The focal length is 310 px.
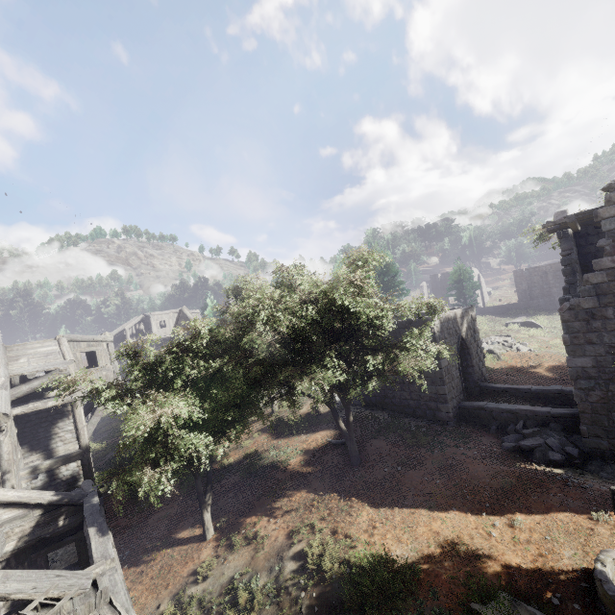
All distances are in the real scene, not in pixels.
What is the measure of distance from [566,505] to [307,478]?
838 centimetres

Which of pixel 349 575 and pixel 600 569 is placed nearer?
pixel 600 569

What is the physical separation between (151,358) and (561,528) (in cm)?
1227

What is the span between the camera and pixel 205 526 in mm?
11055

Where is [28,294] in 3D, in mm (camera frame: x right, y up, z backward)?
(-66043, 3069, -72750)

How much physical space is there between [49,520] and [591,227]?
955 inches

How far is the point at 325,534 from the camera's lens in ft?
30.6

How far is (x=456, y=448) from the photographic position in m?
12.4

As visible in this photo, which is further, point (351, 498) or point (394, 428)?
point (394, 428)

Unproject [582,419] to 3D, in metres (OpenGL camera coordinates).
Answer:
(10.00, -4.06, -11.16)

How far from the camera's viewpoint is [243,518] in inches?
443

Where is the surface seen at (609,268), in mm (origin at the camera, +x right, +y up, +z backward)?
(10112, 1302, -10289)

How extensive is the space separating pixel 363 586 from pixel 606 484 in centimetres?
858

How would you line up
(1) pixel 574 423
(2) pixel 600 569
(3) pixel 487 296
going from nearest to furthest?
1. (2) pixel 600 569
2. (1) pixel 574 423
3. (3) pixel 487 296

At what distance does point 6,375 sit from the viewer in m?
13.1

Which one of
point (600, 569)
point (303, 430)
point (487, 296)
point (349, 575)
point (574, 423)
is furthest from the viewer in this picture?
point (487, 296)

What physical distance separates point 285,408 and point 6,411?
1390cm

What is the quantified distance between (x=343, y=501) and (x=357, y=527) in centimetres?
122

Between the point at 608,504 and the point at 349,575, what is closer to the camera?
the point at 349,575

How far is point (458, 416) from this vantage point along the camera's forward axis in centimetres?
1524

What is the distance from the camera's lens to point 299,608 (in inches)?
298

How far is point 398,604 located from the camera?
6.76m

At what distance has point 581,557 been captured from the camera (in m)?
7.32
